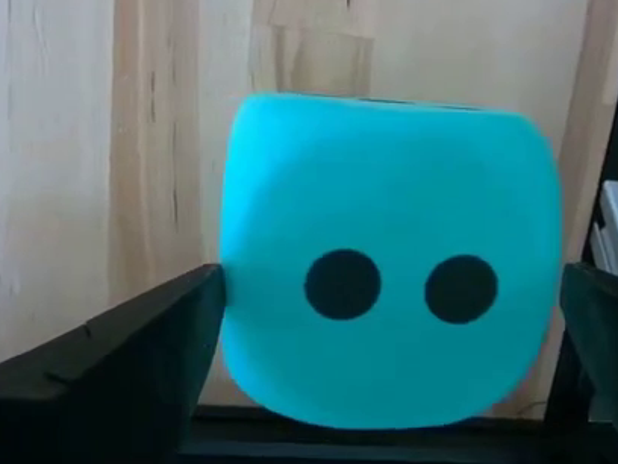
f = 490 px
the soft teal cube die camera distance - 10.1 cm
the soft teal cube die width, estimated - 7.3 cm
